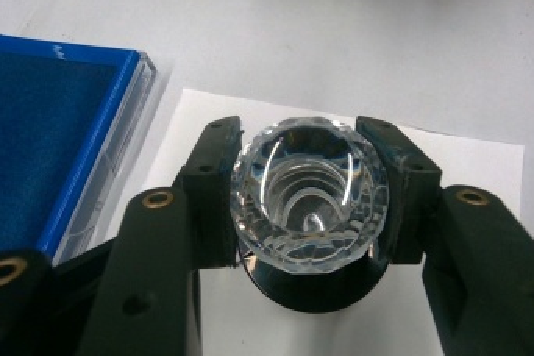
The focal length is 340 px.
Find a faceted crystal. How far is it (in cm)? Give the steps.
Position in the image: (309, 188)
Opposite edges: (309, 117), (309, 272)
Apparent span = 272 - 117 = 155 px
Physical span ≈ 4.3 cm
Distance = focal length * physical span / apparent span = 340 * 4.3 / 155 = 9.4 cm
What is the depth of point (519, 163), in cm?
13.2
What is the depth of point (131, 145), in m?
0.152
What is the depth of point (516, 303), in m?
0.051
